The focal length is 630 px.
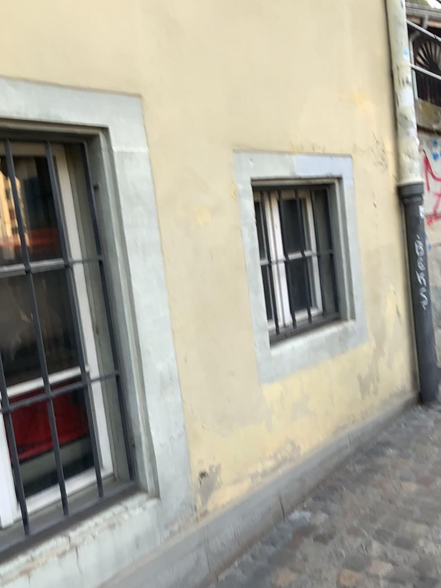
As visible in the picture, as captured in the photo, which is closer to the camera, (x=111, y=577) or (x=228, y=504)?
(x=111, y=577)

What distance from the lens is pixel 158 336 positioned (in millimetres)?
2329

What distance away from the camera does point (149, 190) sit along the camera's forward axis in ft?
7.58

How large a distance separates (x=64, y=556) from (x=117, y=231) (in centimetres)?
108

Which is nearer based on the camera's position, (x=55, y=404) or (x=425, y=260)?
(x=55, y=404)

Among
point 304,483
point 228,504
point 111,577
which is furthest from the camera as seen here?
point 304,483

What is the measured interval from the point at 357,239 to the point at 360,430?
1058 mm

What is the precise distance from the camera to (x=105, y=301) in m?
2.29

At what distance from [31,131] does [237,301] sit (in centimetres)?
108

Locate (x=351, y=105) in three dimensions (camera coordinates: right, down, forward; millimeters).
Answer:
(720, -1037, 3442)

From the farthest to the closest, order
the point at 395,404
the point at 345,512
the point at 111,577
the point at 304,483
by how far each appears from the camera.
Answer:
the point at 395,404, the point at 304,483, the point at 345,512, the point at 111,577

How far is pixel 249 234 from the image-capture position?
2787 millimetres

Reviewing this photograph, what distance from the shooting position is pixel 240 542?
258 cm

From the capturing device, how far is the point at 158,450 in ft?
7.56

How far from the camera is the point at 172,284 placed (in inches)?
94.0

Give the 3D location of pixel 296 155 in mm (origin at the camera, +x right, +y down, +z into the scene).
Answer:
(363, -669, 3023)

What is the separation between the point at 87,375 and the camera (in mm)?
2216

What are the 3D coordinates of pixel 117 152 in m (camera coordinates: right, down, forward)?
(-0.36, -0.49, 2.20)

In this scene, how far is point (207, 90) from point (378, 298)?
167 centimetres

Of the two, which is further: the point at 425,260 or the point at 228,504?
the point at 425,260

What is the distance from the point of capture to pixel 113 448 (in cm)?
235

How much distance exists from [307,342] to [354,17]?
6.02ft

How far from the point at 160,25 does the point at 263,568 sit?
214 centimetres
